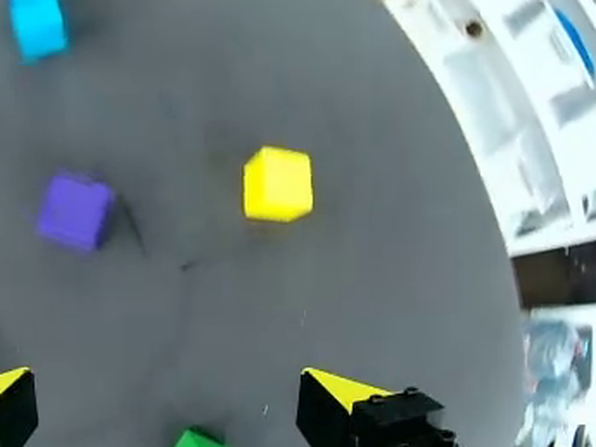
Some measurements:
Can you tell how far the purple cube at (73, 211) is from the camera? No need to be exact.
I'd say 14 centimeters.

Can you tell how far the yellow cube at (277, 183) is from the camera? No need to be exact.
I'd say 20 centimeters.

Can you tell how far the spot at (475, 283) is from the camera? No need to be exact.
I'd say 32 centimeters.

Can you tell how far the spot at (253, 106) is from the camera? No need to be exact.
I'd say 24 centimeters.

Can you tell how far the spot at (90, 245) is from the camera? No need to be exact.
I'd say 15 centimeters.

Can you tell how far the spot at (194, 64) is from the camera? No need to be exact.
I'd say 22 centimeters.

